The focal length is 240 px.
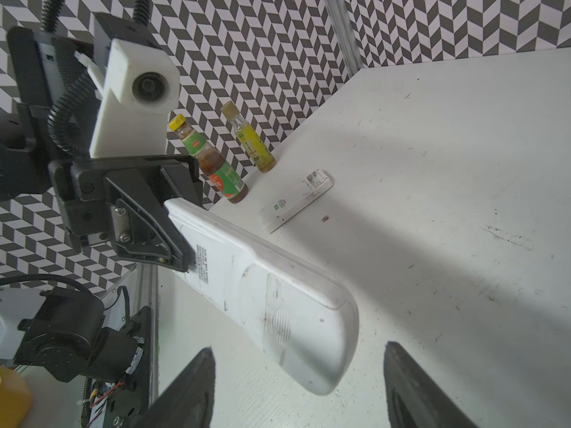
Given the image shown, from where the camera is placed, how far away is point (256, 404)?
22.4 centimetres

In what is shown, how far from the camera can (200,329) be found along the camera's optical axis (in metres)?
0.360

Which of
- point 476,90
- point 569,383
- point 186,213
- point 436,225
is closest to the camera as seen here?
point 186,213

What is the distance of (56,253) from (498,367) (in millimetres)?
868

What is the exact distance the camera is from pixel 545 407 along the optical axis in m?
0.161

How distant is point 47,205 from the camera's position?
22.53 inches

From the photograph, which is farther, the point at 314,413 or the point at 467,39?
the point at 467,39

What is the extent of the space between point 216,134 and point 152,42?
0.525 metres

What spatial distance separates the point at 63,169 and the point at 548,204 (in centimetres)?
46.7

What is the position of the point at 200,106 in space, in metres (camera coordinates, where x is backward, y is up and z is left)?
(-0.629, 0.257, 0.217)

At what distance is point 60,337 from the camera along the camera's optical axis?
34.5cm

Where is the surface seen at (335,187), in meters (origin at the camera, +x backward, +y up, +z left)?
(-0.414, 0.042, -0.089)

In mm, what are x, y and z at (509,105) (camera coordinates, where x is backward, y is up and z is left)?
(-422, 182, -397)

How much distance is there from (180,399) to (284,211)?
1.145 ft

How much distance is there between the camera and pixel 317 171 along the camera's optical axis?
1.516ft

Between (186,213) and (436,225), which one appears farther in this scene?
(436,225)

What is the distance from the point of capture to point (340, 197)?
39.1 cm

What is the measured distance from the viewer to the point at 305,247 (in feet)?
1.113

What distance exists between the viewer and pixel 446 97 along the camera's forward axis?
19.71 inches

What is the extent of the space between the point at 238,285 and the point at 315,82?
2.520 ft

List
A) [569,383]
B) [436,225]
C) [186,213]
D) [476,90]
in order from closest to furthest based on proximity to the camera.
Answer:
[186,213] < [569,383] < [436,225] < [476,90]

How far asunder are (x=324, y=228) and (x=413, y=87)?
456 mm

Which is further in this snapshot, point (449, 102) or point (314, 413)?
point (449, 102)
